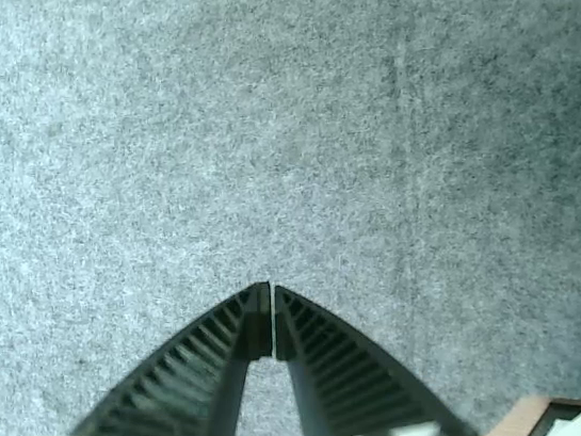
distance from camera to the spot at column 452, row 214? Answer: The estimated depth of the spot at column 452, row 214 from the camera is 22.7 centimetres.
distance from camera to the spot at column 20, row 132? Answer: The estimated depth of the spot at column 20, row 132 from the camera is 34.2 centimetres.
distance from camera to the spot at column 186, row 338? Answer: The estimated depth of the spot at column 186, row 338 from the camera is 10.9 centimetres.
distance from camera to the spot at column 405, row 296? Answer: The estimated depth of the spot at column 405, row 296 from the camera is 23.8 centimetres.
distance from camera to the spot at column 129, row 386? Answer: The estimated depth of the spot at column 129, row 386 from the camera is 9.2 centimetres.
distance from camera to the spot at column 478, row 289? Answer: The estimated depth of the spot at column 478, row 289 from the camera is 22.3 centimetres.
